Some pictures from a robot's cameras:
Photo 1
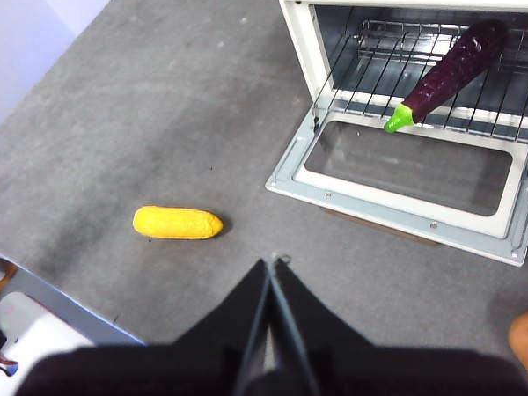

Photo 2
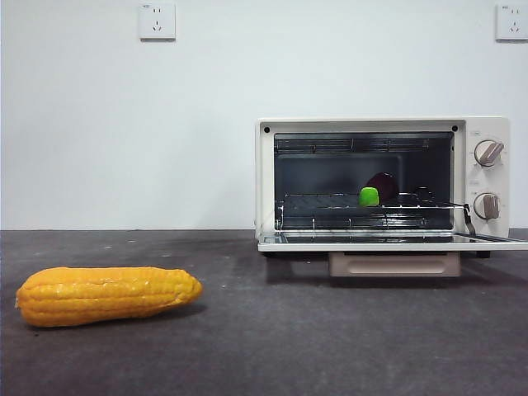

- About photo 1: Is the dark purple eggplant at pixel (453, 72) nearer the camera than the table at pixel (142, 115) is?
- yes
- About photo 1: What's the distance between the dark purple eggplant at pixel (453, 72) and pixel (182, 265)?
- They're about 15.7 in apart.
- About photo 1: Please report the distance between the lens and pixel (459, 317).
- I'd say 15.9 in.
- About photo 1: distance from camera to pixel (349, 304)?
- Close to 17.5 in.
